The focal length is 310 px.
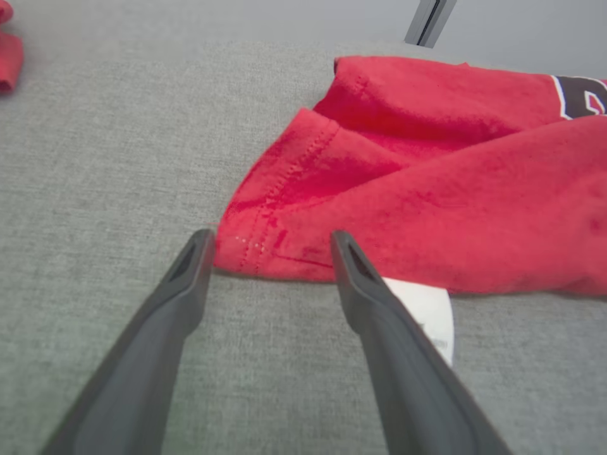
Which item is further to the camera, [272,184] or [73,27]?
[73,27]

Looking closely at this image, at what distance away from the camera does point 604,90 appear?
19.9cm

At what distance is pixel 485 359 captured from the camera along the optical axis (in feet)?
0.375

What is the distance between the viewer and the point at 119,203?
0.119 m

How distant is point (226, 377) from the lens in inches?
3.64

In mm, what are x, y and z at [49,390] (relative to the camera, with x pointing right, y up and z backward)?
(-71, -46, -81)

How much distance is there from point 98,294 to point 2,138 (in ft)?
0.318

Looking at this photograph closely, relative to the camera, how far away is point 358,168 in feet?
0.449

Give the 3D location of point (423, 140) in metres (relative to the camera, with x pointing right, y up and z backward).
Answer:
(0.065, 0.047, -0.169)

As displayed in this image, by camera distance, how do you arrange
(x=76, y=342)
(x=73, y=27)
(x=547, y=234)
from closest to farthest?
1. (x=76, y=342)
2. (x=547, y=234)
3. (x=73, y=27)

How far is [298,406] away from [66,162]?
0.134 metres

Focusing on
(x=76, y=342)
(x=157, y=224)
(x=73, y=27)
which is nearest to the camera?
(x=76, y=342)

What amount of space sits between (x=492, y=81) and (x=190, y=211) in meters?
0.192

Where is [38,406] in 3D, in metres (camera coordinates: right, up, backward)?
(-0.072, -0.049, -0.078)

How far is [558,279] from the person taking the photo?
5.15 inches

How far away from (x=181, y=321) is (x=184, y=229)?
0.166 ft

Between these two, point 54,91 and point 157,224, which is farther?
point 54,91

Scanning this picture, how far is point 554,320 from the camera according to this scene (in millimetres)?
129

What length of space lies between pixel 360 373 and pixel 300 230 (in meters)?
0.053

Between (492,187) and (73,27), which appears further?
(73,27)

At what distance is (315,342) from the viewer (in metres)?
0.104

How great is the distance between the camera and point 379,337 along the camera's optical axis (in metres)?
0.072
